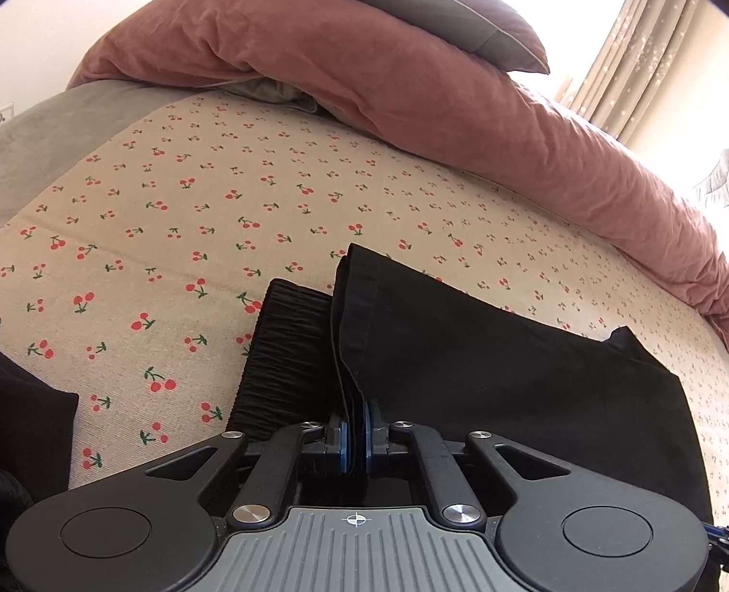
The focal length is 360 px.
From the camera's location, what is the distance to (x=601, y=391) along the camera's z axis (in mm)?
235

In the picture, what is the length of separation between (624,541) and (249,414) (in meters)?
0.131

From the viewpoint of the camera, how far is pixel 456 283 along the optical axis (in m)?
0.298

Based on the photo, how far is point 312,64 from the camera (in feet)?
1.256

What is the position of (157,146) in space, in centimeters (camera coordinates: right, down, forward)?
(-20.2, -15.1, 28.9)

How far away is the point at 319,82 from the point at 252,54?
3.87 inches

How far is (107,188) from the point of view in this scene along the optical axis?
0.757 feet

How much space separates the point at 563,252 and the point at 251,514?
0.490m

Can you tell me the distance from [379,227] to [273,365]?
0.627ft

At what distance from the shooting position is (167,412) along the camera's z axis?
0.477ft

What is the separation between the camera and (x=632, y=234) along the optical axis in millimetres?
517

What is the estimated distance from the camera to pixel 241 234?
0.249 m

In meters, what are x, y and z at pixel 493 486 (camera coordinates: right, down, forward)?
(0.030, 0.043, 0.070)

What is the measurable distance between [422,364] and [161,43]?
1.744 ft

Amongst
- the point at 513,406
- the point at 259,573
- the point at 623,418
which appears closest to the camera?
the point at 259,573

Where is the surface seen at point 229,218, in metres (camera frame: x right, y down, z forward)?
(-0.103, -0.060, 0.256)

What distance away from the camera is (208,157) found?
0.994 feet

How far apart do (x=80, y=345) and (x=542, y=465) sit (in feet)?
0.688

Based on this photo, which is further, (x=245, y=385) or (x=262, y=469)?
(x=245, y=385)

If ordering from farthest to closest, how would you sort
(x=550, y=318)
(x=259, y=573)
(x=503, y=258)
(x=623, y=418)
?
(x=503, y=258)
(x=550, y=318)
(x=623, y=418)
(x=259, y=573)

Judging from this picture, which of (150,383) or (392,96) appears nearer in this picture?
(150,383)

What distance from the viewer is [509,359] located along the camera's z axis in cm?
21.2

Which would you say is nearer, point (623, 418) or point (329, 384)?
point (329, 384)
